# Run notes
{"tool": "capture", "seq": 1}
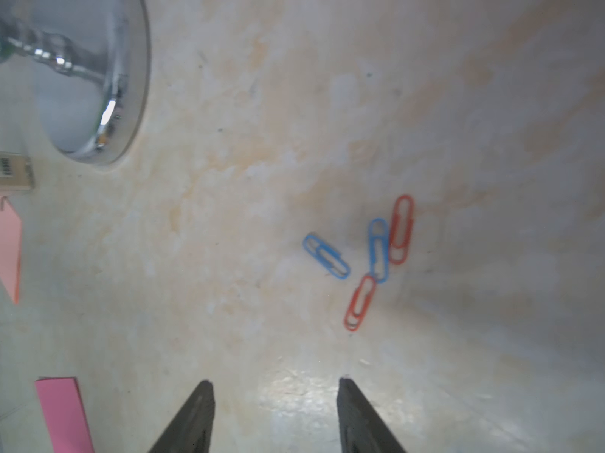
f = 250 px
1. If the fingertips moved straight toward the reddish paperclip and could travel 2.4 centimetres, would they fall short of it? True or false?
true
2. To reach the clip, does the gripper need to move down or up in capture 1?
up
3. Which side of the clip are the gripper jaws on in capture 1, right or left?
left
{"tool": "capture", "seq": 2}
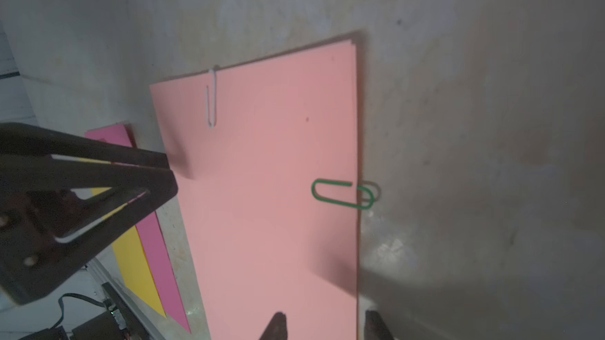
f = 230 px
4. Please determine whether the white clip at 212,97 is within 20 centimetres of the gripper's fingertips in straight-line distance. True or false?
true
